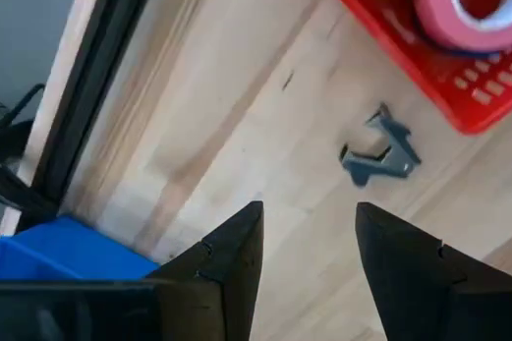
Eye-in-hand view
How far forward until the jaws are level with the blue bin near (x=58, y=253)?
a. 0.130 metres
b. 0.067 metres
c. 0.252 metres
a
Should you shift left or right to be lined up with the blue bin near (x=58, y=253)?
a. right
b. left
b
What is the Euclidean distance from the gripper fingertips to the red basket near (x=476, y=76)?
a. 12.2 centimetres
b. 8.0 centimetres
a
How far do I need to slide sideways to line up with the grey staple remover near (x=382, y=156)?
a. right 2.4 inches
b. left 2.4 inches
a
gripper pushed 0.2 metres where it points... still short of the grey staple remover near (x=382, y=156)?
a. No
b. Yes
a
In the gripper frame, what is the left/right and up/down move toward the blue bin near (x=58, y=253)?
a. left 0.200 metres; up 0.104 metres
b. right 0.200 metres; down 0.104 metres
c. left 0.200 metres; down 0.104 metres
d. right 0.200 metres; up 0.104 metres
c
